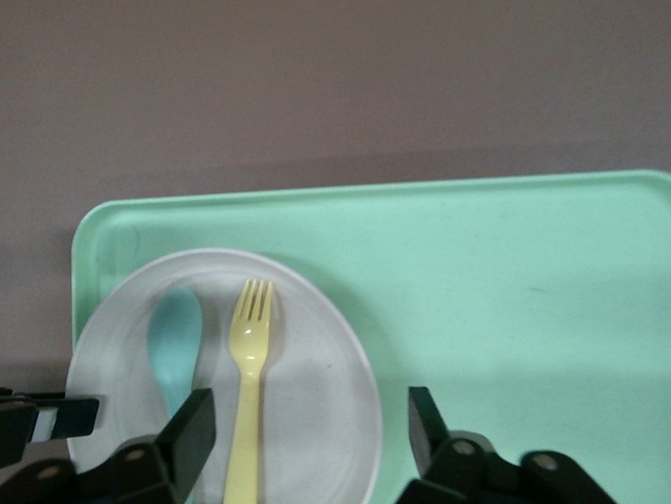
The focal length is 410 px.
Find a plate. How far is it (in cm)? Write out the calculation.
Location: (322, 412)
Opposite edges: (223, 249), (223, 481)
Apparent span = 481 - 249 = 232 px
Actual span ≈ 14.6 cm
Depth = focal length × actual span / apparent span = 410 × 14.6 / 232 = 25.8 cm
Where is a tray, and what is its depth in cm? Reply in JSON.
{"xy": [514, 296], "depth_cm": 23.3}
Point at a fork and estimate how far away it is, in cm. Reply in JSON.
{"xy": [250, 324], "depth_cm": 24.8}
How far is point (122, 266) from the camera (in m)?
0.28
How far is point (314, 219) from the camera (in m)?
0.26
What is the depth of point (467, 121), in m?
0.24
